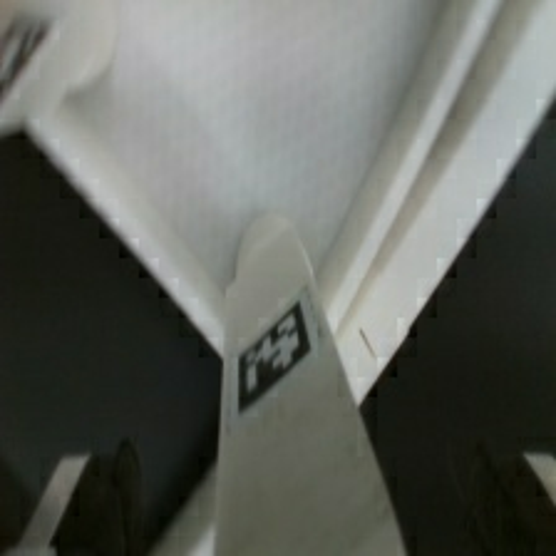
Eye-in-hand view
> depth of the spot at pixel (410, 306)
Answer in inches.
It's 6.9 inches away.
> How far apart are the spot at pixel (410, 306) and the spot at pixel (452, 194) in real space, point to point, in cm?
Around 3.2 centimetres, point to point.
